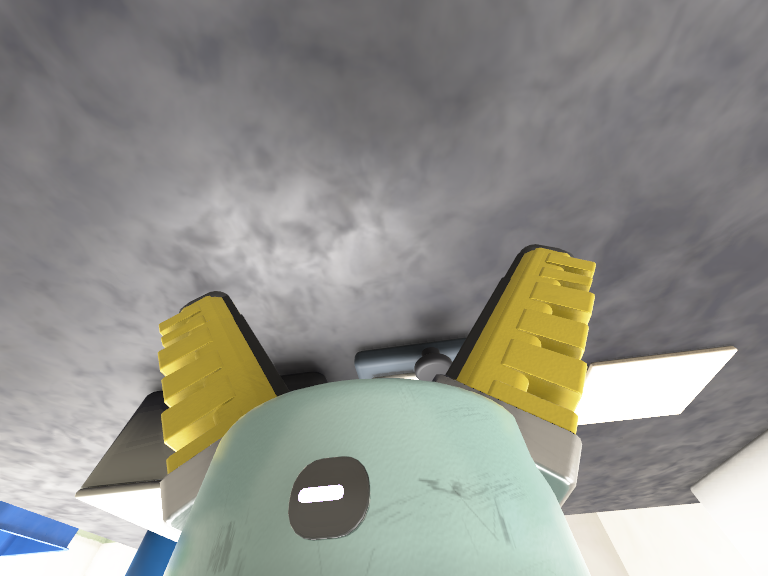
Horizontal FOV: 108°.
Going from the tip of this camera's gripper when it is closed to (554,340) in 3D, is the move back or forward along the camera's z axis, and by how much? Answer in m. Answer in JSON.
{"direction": "back", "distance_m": 0.051}

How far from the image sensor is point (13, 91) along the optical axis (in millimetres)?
162

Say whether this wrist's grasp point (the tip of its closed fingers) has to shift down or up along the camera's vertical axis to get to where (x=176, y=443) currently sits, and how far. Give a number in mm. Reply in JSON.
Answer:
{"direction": "down", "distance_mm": 31}

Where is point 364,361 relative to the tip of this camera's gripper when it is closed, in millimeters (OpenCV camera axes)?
(-16, 72, 170)

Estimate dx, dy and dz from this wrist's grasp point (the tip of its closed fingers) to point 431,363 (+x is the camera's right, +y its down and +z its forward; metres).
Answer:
(0.046, 0.062, 0.126)

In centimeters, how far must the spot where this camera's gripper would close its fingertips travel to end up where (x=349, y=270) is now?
12.9

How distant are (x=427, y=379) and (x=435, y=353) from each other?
2.8cm

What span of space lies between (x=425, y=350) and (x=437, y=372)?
0.078ft

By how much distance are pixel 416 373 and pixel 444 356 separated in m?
0.03

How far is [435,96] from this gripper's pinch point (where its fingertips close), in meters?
0.14

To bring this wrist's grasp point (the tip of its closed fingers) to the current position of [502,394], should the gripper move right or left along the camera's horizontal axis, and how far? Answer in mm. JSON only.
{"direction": "right", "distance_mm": 29}

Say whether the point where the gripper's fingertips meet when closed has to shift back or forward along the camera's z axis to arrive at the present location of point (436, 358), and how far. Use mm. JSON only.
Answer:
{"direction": "forward", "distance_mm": 126}

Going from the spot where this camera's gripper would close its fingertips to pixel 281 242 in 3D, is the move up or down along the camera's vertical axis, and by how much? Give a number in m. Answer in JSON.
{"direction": "up", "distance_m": 0.041}

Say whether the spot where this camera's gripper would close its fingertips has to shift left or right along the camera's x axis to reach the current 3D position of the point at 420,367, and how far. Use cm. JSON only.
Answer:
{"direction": "right", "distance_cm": 3.6}

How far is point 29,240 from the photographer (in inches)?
8.50

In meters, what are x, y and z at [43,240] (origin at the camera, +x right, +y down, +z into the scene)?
(-0.265, -0.037, 0.216)

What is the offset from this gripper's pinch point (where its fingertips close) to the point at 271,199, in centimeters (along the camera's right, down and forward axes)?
(-7.8, -6.9, 8.6)

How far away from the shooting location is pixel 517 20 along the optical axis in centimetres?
15.2

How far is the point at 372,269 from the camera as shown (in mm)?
243

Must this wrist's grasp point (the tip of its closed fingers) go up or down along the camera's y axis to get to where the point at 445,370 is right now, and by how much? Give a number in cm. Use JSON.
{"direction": "down", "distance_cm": 7.0}
